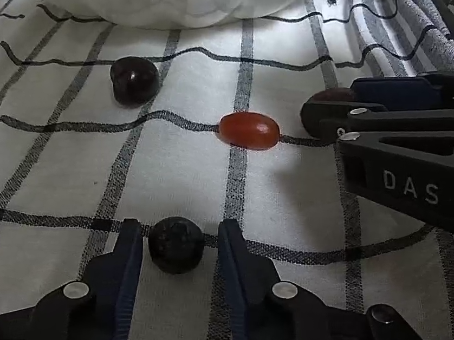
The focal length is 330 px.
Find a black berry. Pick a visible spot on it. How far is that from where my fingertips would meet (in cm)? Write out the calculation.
Where the fingertips would meet: at (178, 229), depth: about 13.1 cm
Black berry: at (177, 244), depth: about 12.1 cm
Ahead = object depth - fingertip depth = 12.1 - 13.1 = -1.0 cm
Right of the fingertips: about 0.0 cm
Down from the fingertips: about 0.3 cm
Total distance = sqrt(ahead^2 + right^2 + down^2) = sqrt((-1.0)^2 + 0.0^2 + 0.3^2) = 1.0 cm
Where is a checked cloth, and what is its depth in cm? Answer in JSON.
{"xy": [40, 262], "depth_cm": 12.8}
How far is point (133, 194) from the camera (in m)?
0.149
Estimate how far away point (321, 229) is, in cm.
13.2
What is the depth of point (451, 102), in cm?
11.8
